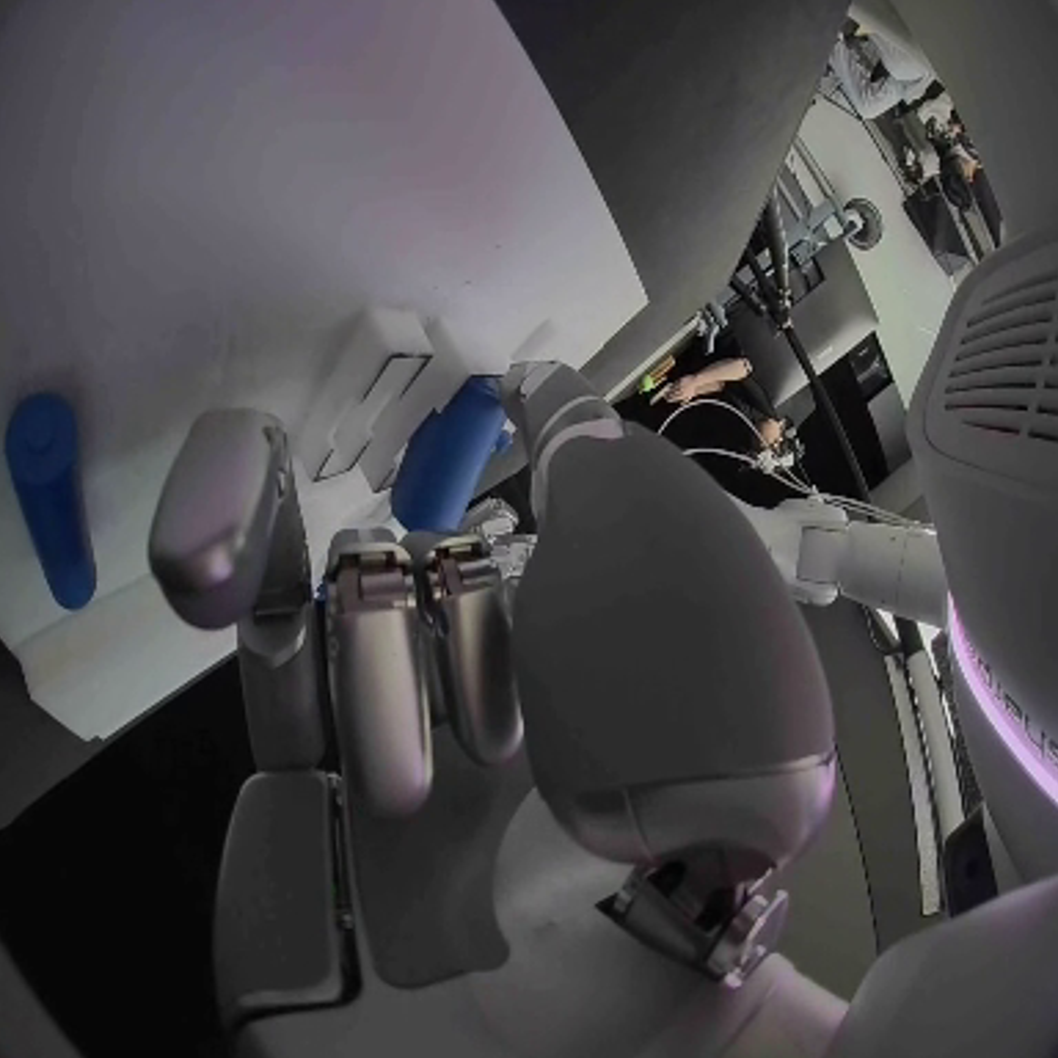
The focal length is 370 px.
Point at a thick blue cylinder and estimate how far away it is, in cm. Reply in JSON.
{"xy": [444, 458], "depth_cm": 13.5}
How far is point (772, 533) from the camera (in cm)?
47.9
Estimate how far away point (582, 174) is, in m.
0.10
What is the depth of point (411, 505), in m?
0.14
